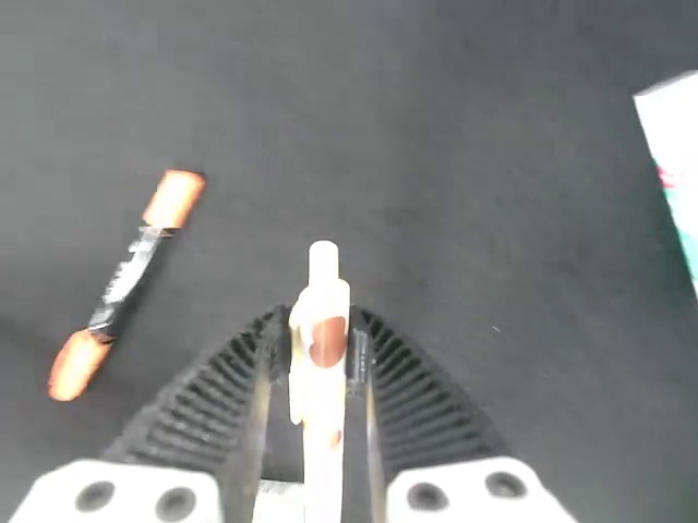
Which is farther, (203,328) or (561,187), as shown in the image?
(203,328)

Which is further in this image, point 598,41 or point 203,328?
point 203,328

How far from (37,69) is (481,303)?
21.8 cm

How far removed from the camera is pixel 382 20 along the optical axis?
0.186 meters

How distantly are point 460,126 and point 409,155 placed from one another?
0.022m

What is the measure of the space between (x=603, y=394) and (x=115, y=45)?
253 millimetres

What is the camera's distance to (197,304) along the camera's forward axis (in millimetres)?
236

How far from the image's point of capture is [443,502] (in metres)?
0.076

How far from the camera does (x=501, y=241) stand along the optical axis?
20.1 centimetres

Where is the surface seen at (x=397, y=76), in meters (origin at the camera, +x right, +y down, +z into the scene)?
(0.021, -0.069, 0.191)

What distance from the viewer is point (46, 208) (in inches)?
9.29

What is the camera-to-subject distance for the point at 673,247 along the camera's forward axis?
0.190 m

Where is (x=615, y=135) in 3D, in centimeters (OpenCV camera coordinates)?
(10.0, -4.4, 18.3)

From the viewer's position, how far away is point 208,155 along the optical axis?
0.214 metres

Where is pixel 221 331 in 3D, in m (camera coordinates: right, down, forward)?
(-0.058, 0.036, 0.237)

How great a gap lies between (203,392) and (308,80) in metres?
0.140

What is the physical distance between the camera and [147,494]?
0.073 metres

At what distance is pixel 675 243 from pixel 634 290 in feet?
0.075

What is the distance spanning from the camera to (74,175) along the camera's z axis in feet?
0.750

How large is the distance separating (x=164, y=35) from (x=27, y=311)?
0.157 m
